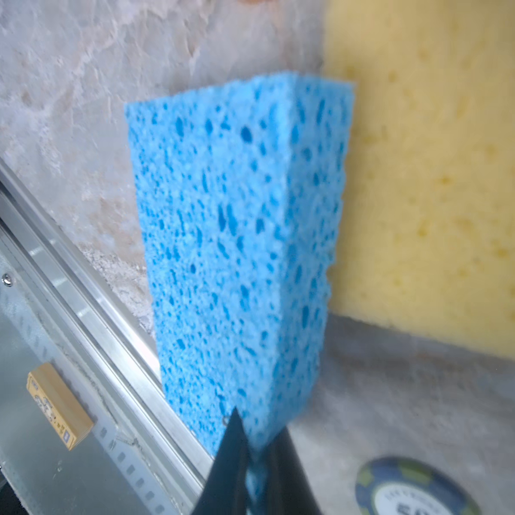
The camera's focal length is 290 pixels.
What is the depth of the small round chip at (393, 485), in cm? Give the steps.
True span ≈ 3.5 cm
Edges: (355, 485), (460, 485)
Span in the image = 460 - 355 = 105 px
Distance from the camera = focal length * true span / span in the image = 290 * 3.5 / 105 = 9.7 cm
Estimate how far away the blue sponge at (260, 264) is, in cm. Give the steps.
True span ≈ 7.5 cm
Edges: (235, 80), (283, 428)
Span in the image = sqrt((283 - 235)^2 + (428 - 80)^2) = 351 px
Distance from the camera = focal length * true span / span in the image = 290 * 7.5 / 351 = 6.2 cm
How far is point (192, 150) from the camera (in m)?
0.068
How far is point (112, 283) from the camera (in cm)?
15.9
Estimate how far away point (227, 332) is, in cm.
7.5
